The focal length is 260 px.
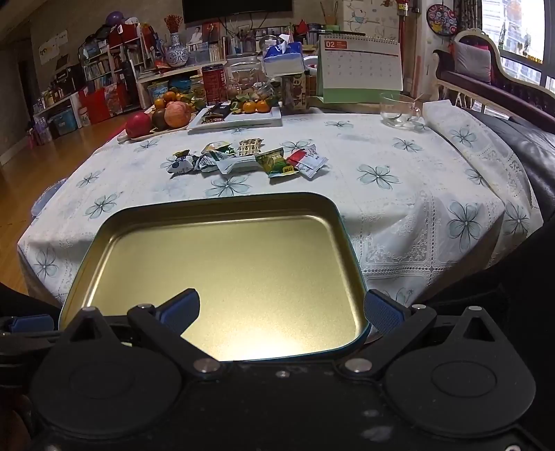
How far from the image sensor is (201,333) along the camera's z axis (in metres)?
0.215

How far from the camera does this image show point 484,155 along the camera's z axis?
1.408ft

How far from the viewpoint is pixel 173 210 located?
322mm

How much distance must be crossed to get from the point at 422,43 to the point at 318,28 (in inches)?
46.89

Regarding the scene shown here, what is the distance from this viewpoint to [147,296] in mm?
245

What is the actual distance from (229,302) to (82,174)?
23.20 inches

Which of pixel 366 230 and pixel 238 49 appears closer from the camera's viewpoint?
pixel 366 230

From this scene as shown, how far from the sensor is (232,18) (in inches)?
87.06

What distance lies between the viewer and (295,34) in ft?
7.667

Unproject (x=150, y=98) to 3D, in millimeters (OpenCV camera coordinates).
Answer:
(-1419, -1378, 2232)

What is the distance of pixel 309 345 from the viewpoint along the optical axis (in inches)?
8.00

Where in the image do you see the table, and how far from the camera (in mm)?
(399, 215), 340 mm

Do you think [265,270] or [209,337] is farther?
[265,270]

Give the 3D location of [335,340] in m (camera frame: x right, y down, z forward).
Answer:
(0.044, 0.096, 0.204)

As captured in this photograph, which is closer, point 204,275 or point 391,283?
point 204,275

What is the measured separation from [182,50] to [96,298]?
2875 mm

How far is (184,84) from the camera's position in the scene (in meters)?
2.207

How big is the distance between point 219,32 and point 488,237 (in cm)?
314.0

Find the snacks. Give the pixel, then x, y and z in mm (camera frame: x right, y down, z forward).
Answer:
[250, 160], at (-58, -116, 429)
